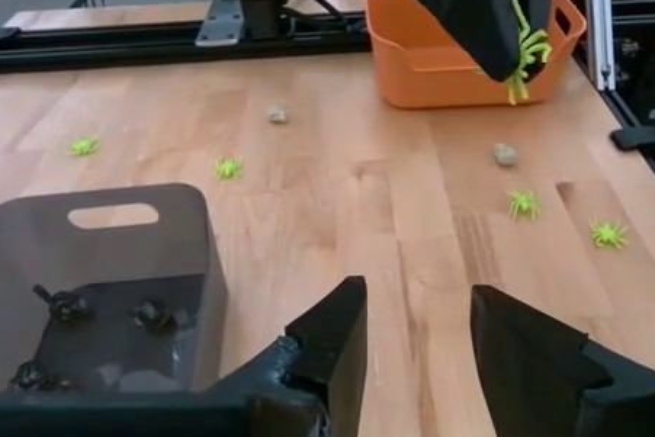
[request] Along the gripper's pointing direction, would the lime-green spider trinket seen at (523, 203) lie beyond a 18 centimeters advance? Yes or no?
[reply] yes
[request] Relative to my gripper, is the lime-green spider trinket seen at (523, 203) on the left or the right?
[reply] right
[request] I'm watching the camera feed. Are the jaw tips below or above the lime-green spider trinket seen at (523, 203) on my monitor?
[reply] below
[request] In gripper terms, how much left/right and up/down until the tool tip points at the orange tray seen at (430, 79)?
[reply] right 4.6 centimeters, up 3.1 centimeters
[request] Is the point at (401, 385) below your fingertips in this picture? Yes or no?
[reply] yes
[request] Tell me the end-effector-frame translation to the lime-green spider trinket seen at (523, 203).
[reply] right 11.4 centimeters, down 6.2 centimeters, forward 27.3 centimeters
